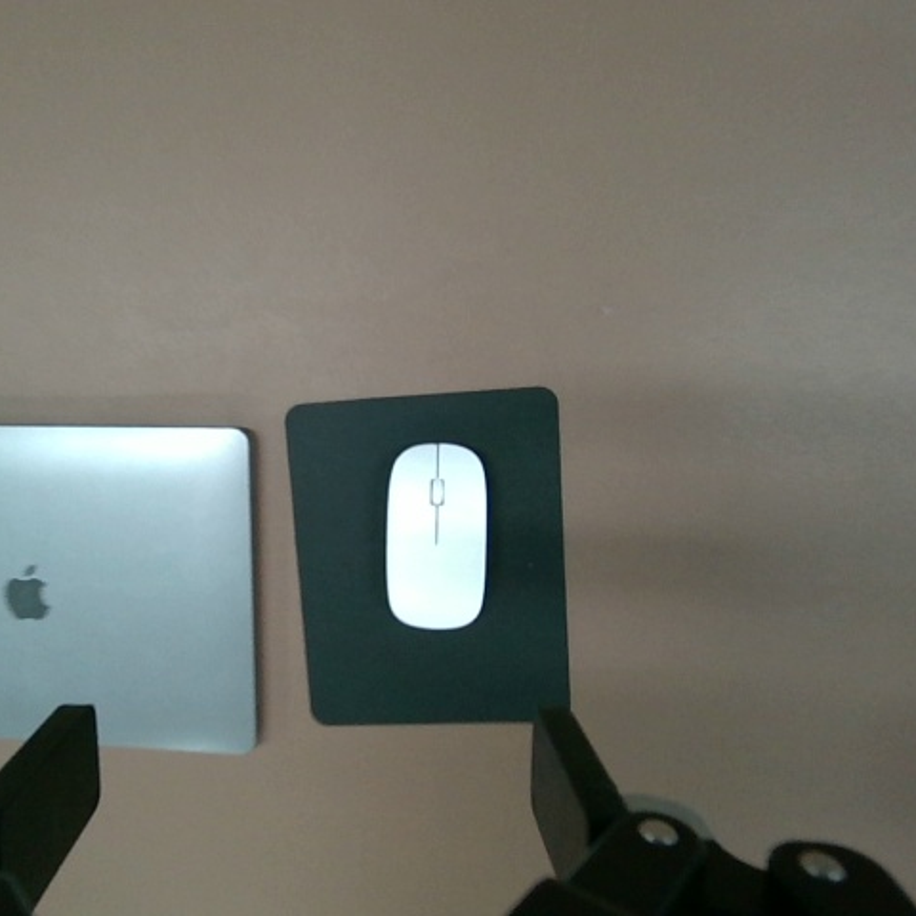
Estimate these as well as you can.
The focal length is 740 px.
[INFO] lateral gap from the jaws to the closed silver laptop at (33,575): 203 millimeters to the left.
[INFO] camera-to-closed silver laptop at (33,575) distance: 478 millimeters.
